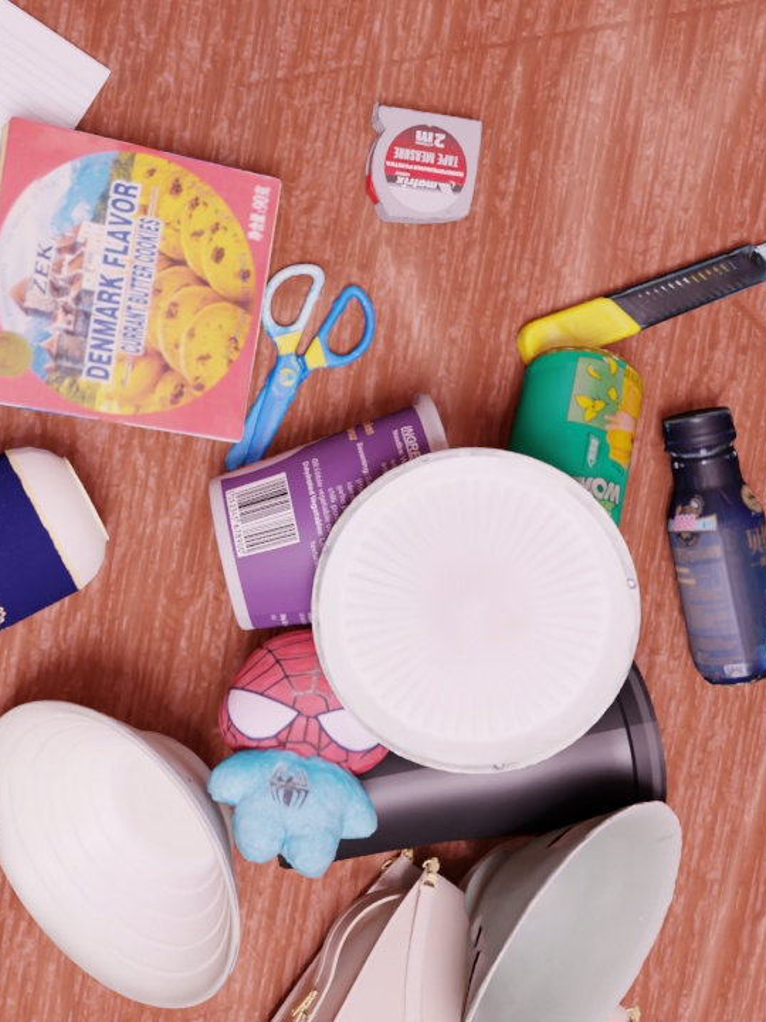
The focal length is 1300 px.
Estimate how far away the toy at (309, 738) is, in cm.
64.9
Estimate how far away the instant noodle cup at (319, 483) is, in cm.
69.5
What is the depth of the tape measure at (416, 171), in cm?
72.7
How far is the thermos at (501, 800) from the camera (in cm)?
71.8
